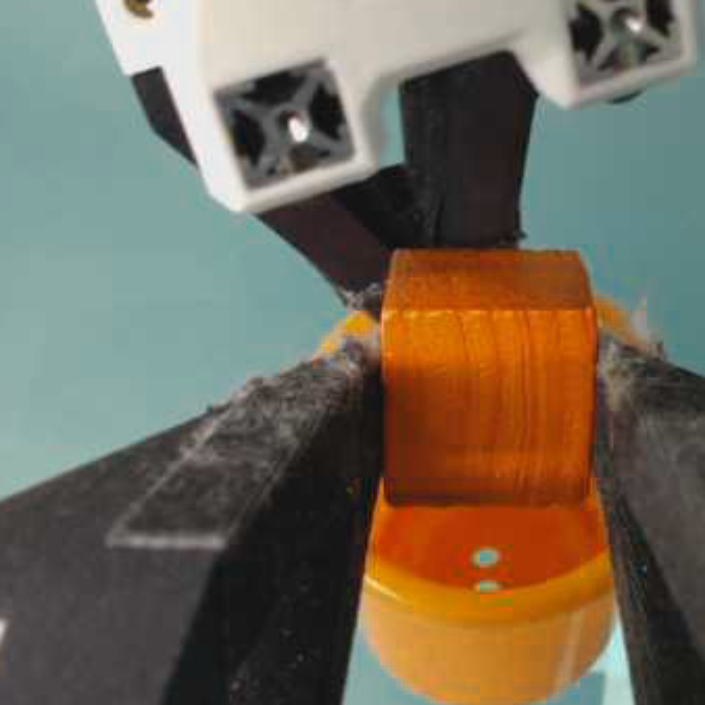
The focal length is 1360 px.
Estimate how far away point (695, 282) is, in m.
0.348
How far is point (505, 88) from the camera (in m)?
0.157
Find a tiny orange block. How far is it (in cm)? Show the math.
Position in the image: (487, 330)
Endpoints: (384, 377), (593, 377)
Span in pixels = 593 - 384 = 209 px
Actual span ≈ 2.2 cm
Distance = focal length * actual span / span in pixels = 1360 * 2.2 / 209 = 14.3 cm
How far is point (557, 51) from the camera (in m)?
0.103
